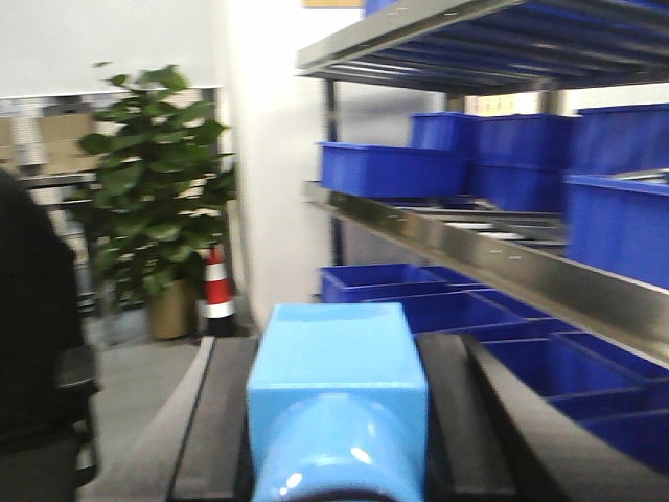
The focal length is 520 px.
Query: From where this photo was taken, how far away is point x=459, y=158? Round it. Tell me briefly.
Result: The camera's distance to point x=459, y=158 comes out to 6 ft.
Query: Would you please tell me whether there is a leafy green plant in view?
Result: Yes, there is.
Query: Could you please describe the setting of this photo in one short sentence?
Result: It appears to be an indoor storage or work area with metal shelving along the right side.
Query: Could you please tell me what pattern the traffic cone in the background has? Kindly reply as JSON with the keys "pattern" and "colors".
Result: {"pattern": "horizontal bands", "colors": ["red", "white"]}
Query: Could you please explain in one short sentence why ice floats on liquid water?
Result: Ice floats because it is less dense than liquid water.
